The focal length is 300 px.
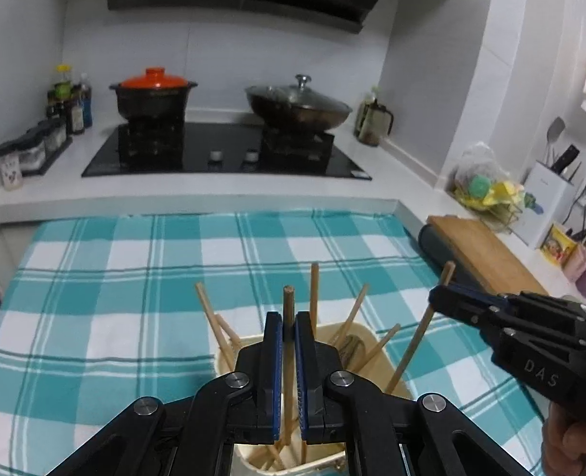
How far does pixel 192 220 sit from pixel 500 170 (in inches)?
33.57

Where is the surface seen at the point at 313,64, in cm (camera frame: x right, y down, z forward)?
(8.1, -66.2, 99.4)

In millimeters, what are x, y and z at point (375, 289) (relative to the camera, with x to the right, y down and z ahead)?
(149, 93, 518)

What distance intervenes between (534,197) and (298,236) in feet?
2.444

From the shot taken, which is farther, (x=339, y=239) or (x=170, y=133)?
(x=170, y=133)

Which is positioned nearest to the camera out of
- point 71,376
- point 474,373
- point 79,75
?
point 71,376

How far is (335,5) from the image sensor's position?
76.8 centimetres

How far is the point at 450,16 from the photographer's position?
668mm

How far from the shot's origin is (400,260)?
2.000 ft

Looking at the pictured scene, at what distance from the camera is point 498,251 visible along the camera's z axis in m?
0.586

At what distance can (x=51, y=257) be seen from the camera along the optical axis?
407 millimetres

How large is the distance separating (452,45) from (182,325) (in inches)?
41.22

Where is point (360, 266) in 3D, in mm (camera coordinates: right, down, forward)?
(131, 55, 564)

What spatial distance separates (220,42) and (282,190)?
65.4 cm

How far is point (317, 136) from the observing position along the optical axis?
846mm

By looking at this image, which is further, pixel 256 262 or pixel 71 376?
pixel 256 262

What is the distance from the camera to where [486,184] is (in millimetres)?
720

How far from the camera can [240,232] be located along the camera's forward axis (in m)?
0.573

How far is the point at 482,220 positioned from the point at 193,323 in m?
0.820

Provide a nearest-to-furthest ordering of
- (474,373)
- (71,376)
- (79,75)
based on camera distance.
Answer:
(71,376) → (474,373) → (79,75)

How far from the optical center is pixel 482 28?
57.0cm

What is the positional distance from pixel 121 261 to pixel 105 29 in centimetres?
85.7

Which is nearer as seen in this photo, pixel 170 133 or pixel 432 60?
pixel 170 133
